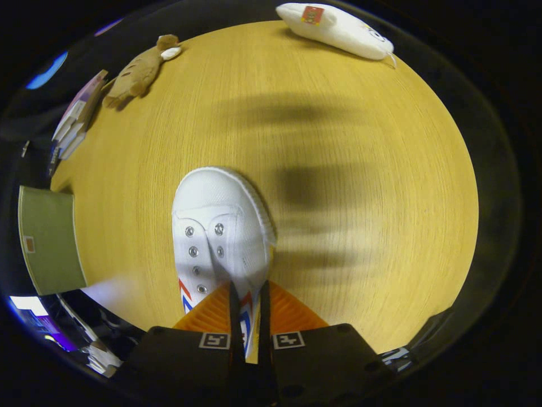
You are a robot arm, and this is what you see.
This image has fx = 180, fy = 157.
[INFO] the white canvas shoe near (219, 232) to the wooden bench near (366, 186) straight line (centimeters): 13.1
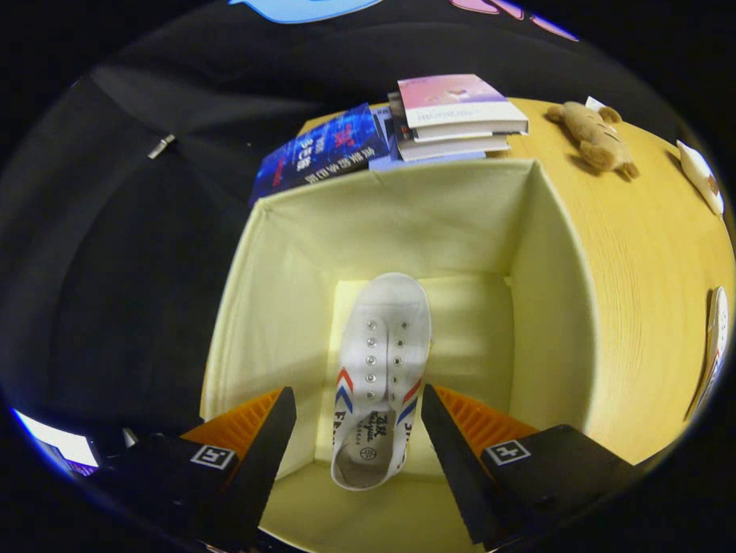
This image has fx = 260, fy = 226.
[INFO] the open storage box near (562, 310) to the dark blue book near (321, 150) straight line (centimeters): 41.5
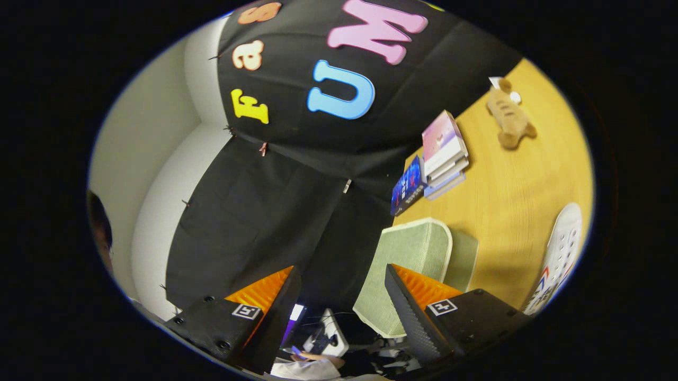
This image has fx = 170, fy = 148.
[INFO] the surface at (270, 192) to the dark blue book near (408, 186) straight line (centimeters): 90.6
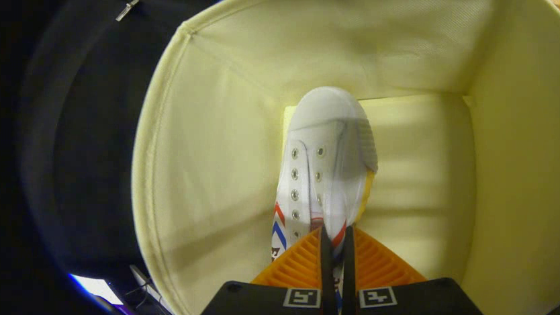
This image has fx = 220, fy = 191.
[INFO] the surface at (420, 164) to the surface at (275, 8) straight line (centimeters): 19.5
